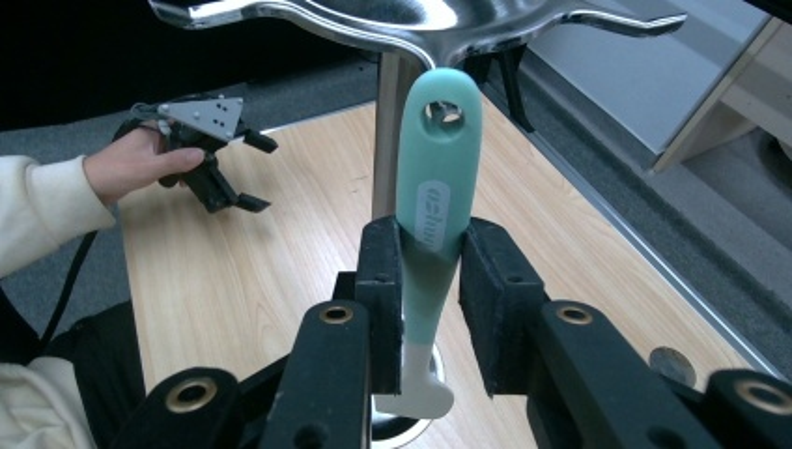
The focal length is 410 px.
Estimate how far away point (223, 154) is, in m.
0.605
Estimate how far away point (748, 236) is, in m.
1.351
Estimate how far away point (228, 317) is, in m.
0.454
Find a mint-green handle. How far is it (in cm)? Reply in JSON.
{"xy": [438, 144], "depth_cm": 8.5}
